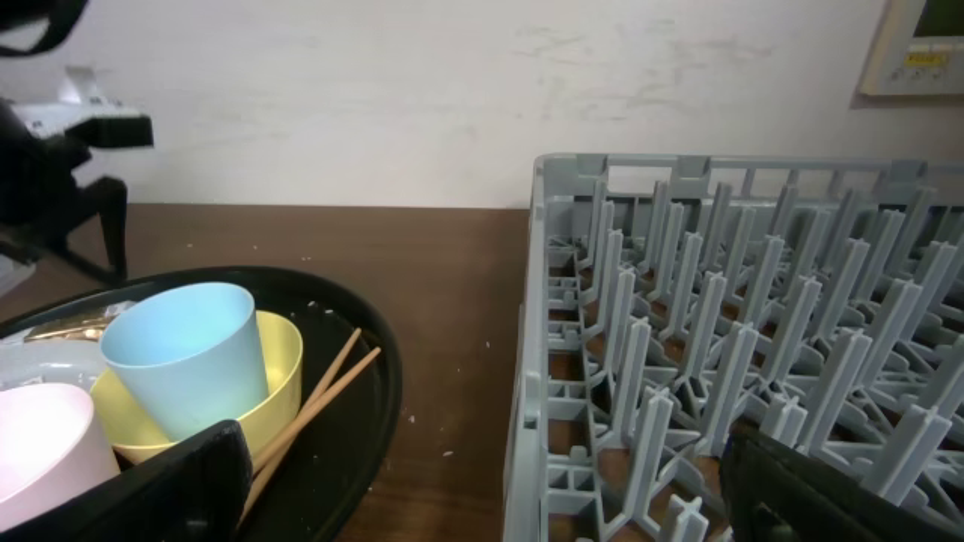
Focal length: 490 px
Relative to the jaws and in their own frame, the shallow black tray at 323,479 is 9.0 centimeters to the left, 15.4 centimeters down and 13.1 centimeters forward.
